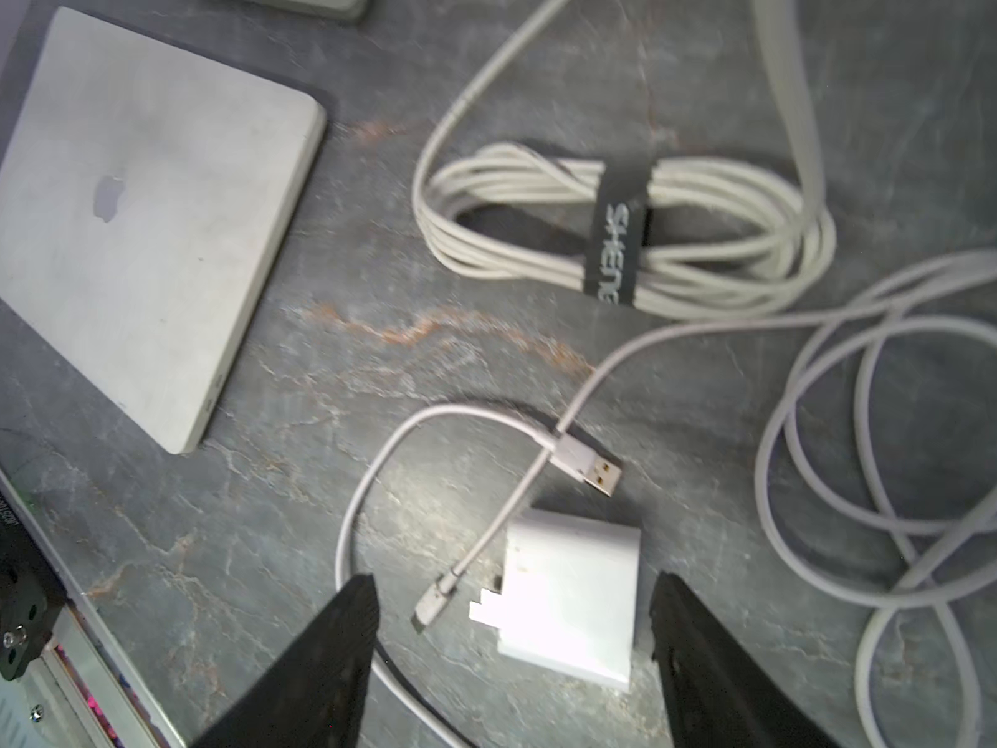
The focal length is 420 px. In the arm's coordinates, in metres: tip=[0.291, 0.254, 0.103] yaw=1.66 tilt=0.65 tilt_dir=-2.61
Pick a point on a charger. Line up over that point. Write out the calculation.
Charger: at (562, 609)
Spot straight below the gripper: (565, 530)
Offset right in the picture ≈ -0.001 m
Offset up in the picture ≈ -0.026 m
Picture right, in the arm's axes = (cos(yaw), sin(yaw)) = (cos(1.66), sin(1.66)) = (-0.089, 0.996)
Picture up, in the arm's axes = (-sin(yaw), cos(yaw)) = (-0.996, -0.089)
Move = offset right × picture right + offset up × picture up = -0.001 × (-0.089, 0.996) + (-0.026) × (-0.996, -0.089) = (0.026, 0.001) m
Goal = tip + move = (0.291, 0.254) + (0.026, 0.001) = (0.317, 0.255) m
Length of the move = √(0.026² + 0.001²) = 0.026 m
Lined up already (within 0.02 m)? 0.026 ≥ 0.02, so no
